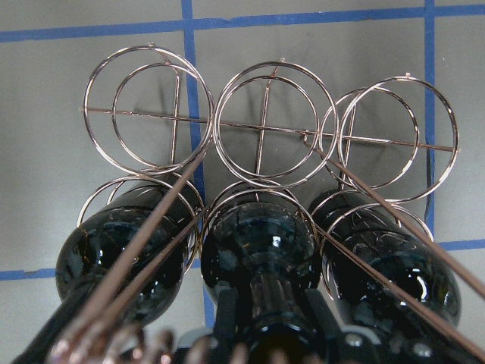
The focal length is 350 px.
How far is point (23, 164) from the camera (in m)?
0.347
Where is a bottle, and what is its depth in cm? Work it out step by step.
Location: (260, 249)
Edge pixels: (203, 278), (318, 278)
Size in the image = 318 - 203 = 115 px
Actual size ~ 6.8 cm
Distance from the camera = focal length * actual size / size in the image = 350 * 6.8 / 115 = 20.7 cm
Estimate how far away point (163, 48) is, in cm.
33.3
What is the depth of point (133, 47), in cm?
33.4
